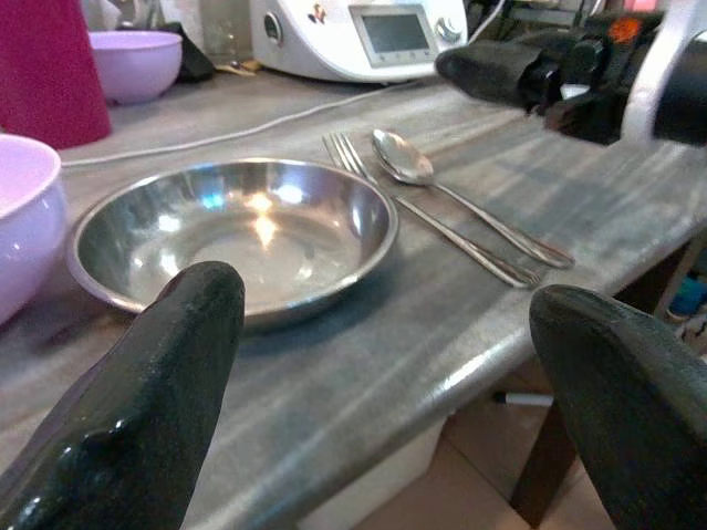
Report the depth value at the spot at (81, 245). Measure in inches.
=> About 8.3 in
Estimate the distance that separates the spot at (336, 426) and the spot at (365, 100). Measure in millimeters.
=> About 456 mm
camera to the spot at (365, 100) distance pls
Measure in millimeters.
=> About 541 mm
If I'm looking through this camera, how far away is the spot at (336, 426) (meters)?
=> About 0.166 m
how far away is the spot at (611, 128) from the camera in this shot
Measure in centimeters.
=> About 21.9 cm
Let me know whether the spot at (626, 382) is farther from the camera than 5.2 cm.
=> Yes
